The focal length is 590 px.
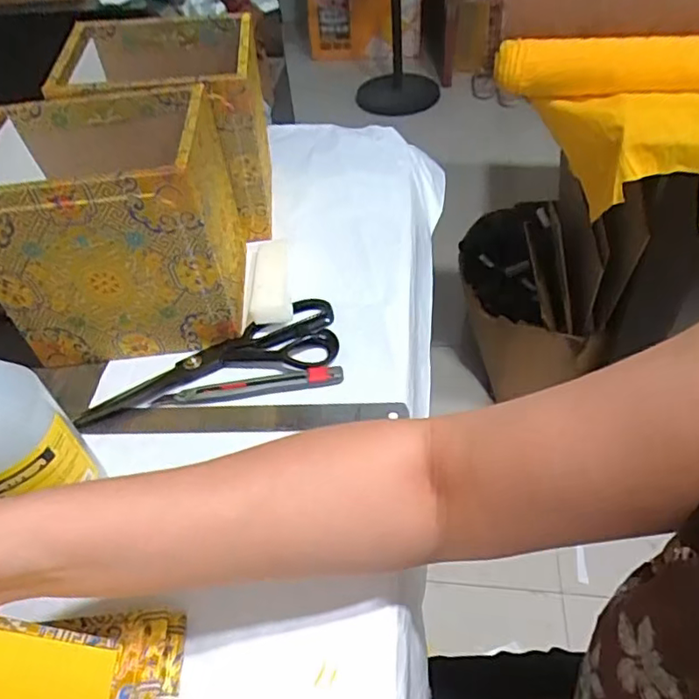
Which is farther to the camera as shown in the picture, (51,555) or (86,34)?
(86,34)

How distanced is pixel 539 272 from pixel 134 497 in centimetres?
100.7

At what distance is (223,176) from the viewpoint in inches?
21.86

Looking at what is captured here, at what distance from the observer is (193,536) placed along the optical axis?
0.29 meters

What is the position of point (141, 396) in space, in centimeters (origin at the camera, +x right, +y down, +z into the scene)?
(-17.9, 4.0, 50.5)

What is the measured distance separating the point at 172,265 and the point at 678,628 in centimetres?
40.2

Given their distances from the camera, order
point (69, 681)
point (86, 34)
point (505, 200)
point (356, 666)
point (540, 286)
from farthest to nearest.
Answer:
point (505, 200) → point (540, 286) → point (86, 34) → point (356, 666) → point (69, 681)

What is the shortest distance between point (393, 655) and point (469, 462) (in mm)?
143

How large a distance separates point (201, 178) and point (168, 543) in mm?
291

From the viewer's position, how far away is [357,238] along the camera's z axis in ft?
2.08

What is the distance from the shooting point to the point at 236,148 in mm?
565

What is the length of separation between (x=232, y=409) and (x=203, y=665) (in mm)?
199

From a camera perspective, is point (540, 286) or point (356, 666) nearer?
point (356, 666)

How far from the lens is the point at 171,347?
540mm

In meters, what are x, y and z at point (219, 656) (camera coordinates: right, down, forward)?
(-0.080, 0.189, 0.360)

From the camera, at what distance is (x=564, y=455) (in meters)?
0.27

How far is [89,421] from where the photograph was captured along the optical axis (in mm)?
494

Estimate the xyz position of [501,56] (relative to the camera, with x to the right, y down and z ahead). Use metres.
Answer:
(0.200, -0.386, 0.772)

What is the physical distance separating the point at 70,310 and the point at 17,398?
0.15 m

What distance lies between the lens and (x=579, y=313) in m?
1.16

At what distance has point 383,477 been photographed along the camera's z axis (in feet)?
1.05

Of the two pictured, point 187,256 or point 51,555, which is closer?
point 51,555

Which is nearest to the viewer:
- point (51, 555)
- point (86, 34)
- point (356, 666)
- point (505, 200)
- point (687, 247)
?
point (51, 555)
